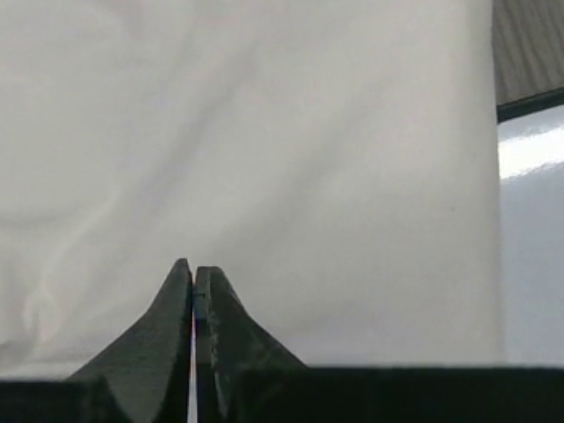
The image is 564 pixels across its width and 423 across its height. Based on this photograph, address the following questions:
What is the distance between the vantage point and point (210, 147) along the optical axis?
0.20 meters

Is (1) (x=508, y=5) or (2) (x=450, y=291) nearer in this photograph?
(2) (x=450, y=291)

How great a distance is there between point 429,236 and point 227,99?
2.95 inches

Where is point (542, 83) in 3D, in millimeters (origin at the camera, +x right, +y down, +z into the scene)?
(87, -43, 223)

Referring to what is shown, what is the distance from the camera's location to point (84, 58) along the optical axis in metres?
0.22

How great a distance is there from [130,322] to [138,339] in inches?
4.20

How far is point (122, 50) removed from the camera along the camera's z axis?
0.704 feet

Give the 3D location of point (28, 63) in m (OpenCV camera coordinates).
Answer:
(-0.091, -0.053, 0.218)

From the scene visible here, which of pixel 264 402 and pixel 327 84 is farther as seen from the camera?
pixel 327 84

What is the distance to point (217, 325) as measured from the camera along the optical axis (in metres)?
0.10

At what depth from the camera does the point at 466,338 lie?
187mm

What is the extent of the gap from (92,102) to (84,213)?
0.128 feet

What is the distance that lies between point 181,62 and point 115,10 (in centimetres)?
3.2

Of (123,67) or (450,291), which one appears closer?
(450,291)

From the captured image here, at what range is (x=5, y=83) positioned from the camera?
0.22m

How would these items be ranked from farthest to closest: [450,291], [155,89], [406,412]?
[155,89] → [450,291] → [406,412]

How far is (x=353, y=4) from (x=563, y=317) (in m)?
0.12

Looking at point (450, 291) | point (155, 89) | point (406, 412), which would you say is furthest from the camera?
point (155, 89)

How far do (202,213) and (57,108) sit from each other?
0.07m

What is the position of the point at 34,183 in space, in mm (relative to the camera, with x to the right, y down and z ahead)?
(-86, -10, 214)

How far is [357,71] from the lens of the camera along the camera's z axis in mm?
188

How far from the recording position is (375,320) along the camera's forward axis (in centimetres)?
18.6

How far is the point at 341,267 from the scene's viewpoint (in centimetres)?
18.4
